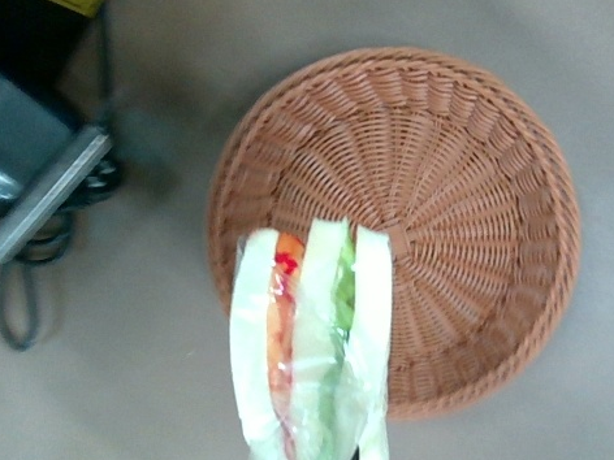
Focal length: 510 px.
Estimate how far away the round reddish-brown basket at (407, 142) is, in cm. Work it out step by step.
Actual span ≈ 28.8 cm
Opposite edges: (244, 118), (557, 321)
Span in the image = sqrt((557 - 244)^2 + (321 - 118)^2) = 373 px
Distance = focal length * actual span / span in the image = 510 * 28.8 / 373 = 39.4 cm
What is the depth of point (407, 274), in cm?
43.9
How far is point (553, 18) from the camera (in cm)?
39.0
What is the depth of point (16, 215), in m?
0.40
